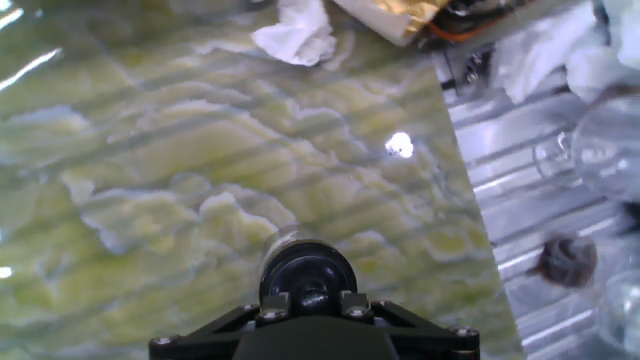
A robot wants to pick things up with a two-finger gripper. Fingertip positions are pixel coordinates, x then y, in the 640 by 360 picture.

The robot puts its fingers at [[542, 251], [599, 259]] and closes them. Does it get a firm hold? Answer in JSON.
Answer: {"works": true}

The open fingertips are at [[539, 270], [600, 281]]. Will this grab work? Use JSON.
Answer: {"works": true}

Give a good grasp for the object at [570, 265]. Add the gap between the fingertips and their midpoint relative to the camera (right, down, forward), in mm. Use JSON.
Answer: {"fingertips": [[564, 231], [580, 298]], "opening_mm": 65, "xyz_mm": [229, 82, 416]}

